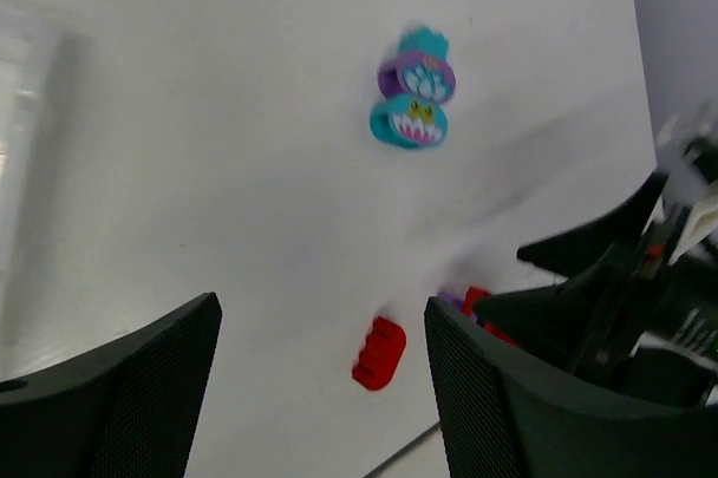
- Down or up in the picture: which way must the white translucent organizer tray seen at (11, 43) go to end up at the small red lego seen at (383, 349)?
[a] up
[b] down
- b
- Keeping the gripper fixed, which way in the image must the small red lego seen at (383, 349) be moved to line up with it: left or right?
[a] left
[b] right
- a
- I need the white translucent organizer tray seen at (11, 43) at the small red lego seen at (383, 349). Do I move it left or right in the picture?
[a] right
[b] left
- a
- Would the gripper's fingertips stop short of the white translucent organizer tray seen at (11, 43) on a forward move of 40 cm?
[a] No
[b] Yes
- a
